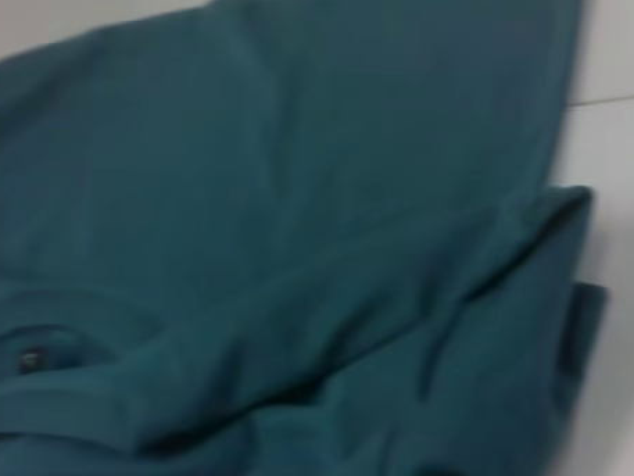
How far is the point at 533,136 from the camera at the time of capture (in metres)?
0.403

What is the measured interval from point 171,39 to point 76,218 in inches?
6.34

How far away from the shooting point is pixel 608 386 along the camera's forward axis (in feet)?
1.021

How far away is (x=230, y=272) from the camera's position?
0.417 meters

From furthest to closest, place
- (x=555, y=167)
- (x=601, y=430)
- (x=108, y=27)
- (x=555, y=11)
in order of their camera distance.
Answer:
(x=108, y=27)
(x=555, y=11)
(x=555, y=167)
(x=601, y=430)

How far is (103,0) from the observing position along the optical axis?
0.674 meters

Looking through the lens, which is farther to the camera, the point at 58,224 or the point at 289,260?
the point at 58,224

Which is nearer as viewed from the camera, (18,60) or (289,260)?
(289,260)

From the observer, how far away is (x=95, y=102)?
1.893 ft

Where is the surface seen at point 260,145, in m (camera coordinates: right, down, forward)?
(-0.032, -0.053, 0.476)

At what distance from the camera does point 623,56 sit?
0.416 meters

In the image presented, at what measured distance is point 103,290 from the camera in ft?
1.459

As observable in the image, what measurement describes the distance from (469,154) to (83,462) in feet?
0.745

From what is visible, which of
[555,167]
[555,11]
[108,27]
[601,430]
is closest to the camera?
[601,430]

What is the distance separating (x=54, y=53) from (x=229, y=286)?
33.0cm

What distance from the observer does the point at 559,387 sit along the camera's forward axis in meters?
0.307

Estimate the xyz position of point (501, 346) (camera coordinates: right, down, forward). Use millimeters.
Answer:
(66, 39, 304)

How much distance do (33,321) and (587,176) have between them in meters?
0.286

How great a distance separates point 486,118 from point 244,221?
0.132m

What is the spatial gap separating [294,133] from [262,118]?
3.0 centimetres

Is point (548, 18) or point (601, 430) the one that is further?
point (548, 18)

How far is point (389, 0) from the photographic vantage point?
20.31 inches

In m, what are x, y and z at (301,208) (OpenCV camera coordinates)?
(-0.008, -0.015, 0.429)
